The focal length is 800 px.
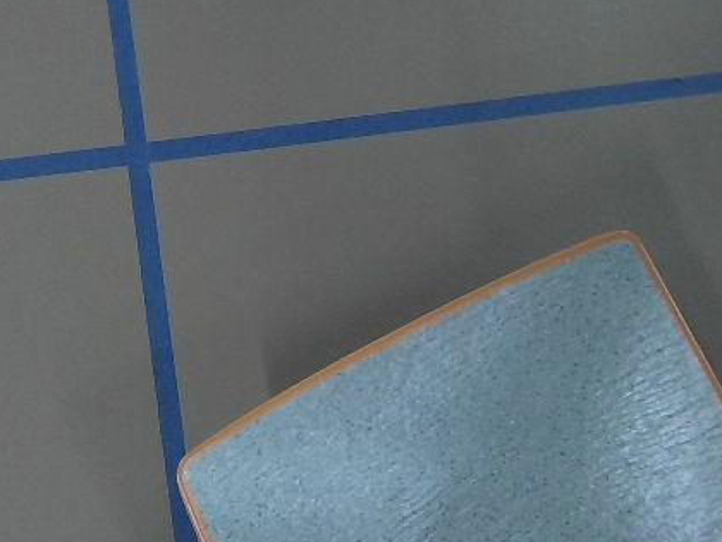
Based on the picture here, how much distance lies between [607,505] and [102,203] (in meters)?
0.255

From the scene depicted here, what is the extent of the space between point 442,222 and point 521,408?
0.334ft

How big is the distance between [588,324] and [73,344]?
224 millimetres

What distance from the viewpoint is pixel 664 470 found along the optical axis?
0.334 metres

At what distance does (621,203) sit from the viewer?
1.324 feet

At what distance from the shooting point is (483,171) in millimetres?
394

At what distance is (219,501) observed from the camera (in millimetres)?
299

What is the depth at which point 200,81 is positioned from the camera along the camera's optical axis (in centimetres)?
37.7

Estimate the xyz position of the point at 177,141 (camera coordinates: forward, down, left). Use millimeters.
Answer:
(373, -61, 87)

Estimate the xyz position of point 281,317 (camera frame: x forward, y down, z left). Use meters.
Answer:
(0.371, 0.022, 0.037)

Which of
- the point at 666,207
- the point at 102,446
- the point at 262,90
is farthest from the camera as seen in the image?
the point at 666,207

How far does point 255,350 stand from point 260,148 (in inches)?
3.76

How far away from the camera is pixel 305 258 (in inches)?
14.81

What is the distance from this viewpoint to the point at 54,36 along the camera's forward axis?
0.369 m

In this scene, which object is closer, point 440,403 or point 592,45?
point 440,403

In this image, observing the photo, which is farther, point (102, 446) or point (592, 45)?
point (592, 45)

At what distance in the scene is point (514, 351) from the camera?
328 mm

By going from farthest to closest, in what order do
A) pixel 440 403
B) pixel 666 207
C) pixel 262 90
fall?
pixel 666 207 > pixel 262 90 > pixel 440 403

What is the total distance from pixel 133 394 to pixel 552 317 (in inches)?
7.34

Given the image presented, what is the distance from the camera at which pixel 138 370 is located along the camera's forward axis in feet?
1.175

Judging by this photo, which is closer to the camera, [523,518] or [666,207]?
[523,518]

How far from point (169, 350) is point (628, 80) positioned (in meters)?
0.261

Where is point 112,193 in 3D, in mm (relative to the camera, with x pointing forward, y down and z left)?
(365, -36, 116)
